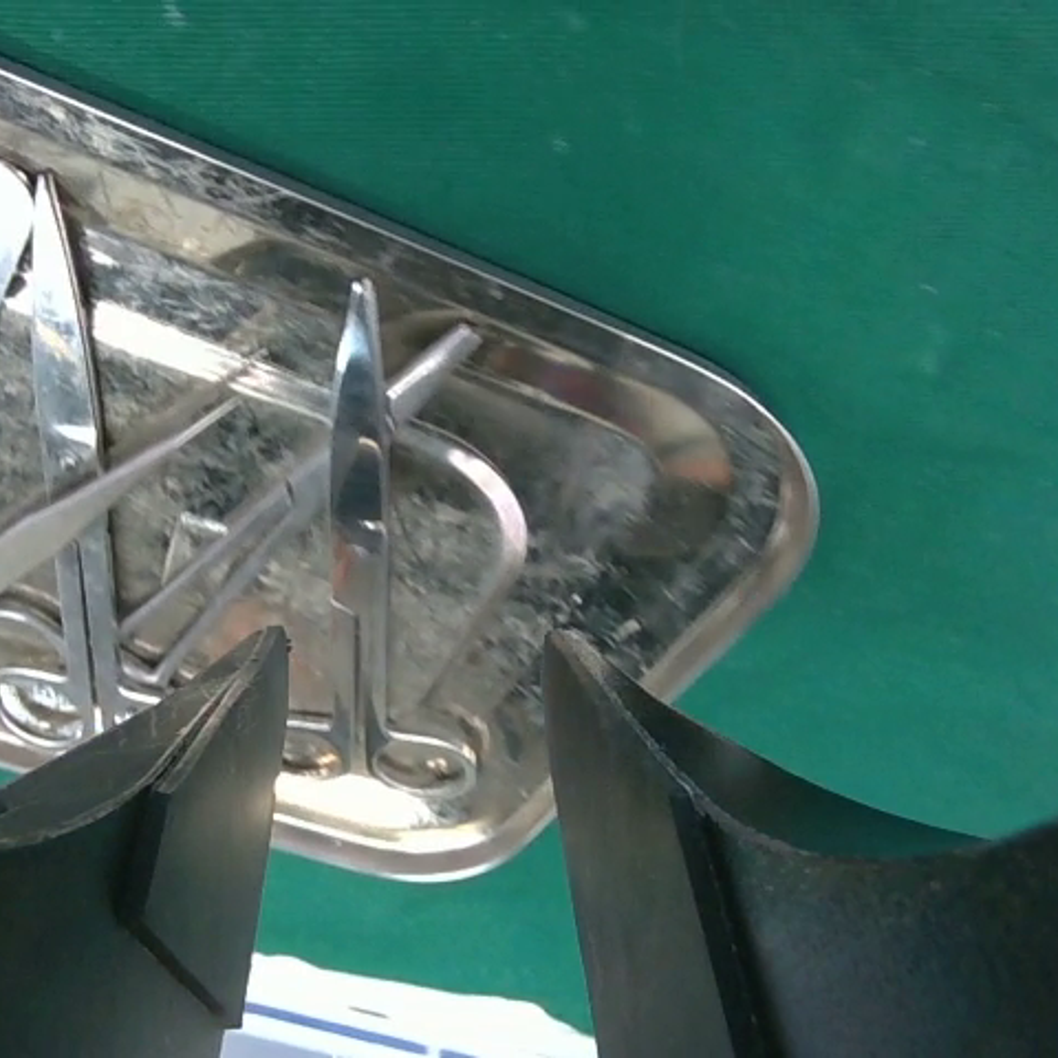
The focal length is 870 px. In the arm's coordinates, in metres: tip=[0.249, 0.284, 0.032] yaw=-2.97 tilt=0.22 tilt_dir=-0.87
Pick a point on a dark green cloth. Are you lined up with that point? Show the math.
Dark green cloth: at (847, 197)
Going straight down, the gripper lands at: (426, 569)
Gap right in the image ≈ 0.055 m
Gap up in the image ≈ 0.072 m
Image right, in the arm's axes = (cos(yaw), sin(yaw)) = (cos(-2.97), sin(-2.97)) = (-0.985, -0.171)
Image up, in the arm's axes = (-sin(yaw), cos(yaw)) = (0.171, -0.985)
Move = gap right * image right + gap up * image up = 0.055 * (-0.985, -0.171) + 0.072 * (0.171, -0.985) = (-0.042, -0.080) m
Goal = tip + move = (0.249, 0.284) + (-0.042, -0.080) = (0.207, 0.204) m
Distance to move = sqrt((-0.042)^2 + (-0.080)^2) = 0.090 m
Lined up (within 0.02 m)? 0.090 >= 0.02, so no
